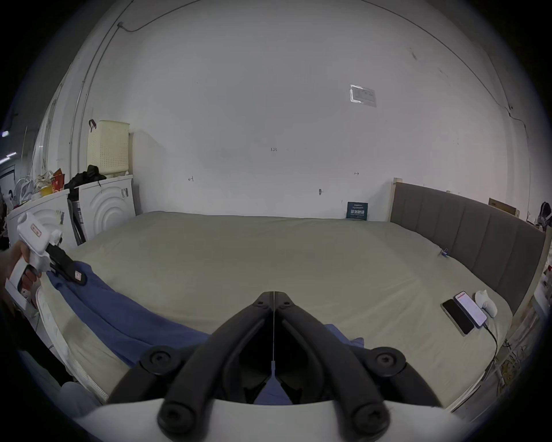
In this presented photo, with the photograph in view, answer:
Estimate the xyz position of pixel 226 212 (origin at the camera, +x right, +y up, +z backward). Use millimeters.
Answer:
(-372, 69, -1199)

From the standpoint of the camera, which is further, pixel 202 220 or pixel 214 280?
pixel 202 220

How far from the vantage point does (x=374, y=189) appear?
110.1 centimetres

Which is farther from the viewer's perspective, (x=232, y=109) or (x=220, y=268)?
(x=232, y=109)

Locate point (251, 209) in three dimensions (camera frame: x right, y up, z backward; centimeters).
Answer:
(-18.3, 8.4, -118.8)

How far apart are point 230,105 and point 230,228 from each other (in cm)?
88.3

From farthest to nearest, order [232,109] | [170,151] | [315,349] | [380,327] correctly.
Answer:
[170,151] → [232,109] → [380,327] → [315,349]

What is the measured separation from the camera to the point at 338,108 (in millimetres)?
939

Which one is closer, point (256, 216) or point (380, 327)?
point (380, 327)

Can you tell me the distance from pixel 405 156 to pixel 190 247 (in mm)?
1616

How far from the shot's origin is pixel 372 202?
44.59 inches

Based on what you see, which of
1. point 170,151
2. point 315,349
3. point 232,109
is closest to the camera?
point 315,349

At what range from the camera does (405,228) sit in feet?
2.730

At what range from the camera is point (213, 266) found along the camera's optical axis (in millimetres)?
513

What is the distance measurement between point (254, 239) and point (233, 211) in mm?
524

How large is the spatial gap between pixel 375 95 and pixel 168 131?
1694mm

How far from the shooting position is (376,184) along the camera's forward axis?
1.089 metres

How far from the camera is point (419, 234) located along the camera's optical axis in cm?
70.3

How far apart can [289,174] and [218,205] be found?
581 mm

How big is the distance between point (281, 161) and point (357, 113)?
0.698 meters

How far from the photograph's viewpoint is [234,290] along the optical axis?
41.0cm

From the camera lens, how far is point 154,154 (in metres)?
1.074

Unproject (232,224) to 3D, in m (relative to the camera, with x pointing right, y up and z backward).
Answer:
(-0.260, -0.021, -0.942)
